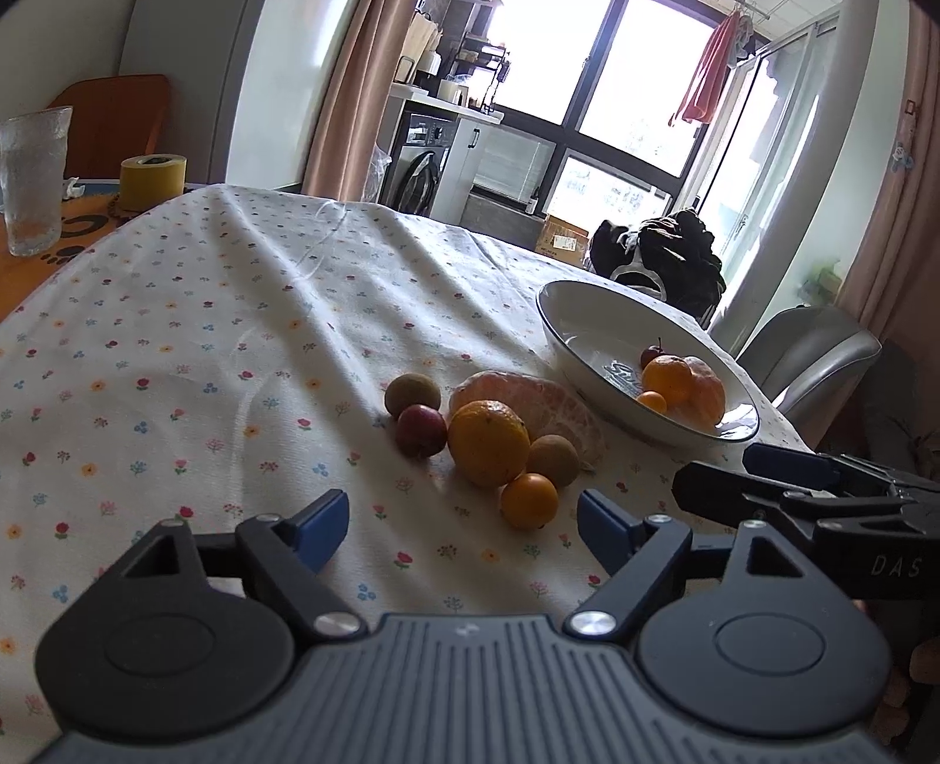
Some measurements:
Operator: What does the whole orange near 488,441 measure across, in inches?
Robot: Looks like 1.4 in.
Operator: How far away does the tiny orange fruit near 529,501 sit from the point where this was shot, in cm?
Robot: Depth: 18.4 cm.
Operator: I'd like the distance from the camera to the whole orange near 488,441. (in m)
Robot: Estimated at 0.190 m.
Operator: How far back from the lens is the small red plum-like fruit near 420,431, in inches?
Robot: Roughly 7.8 in from the viewpoint.
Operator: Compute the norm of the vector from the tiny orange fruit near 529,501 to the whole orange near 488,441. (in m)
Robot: ~0.032 m
